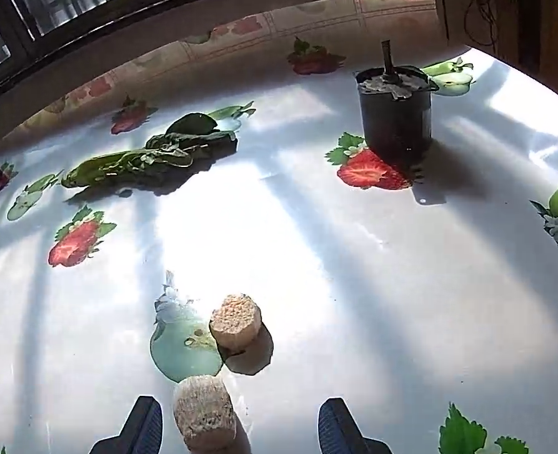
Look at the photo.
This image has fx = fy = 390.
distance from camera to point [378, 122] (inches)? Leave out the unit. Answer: 11.2
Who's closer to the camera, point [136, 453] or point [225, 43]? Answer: point [136, 453]
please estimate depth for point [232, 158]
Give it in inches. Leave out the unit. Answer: 13.6
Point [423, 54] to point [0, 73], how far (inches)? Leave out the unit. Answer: 55.1
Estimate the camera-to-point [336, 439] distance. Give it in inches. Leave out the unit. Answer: 3.7
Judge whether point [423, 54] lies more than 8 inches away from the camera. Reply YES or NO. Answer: YES
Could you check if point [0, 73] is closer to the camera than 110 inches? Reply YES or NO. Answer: YES
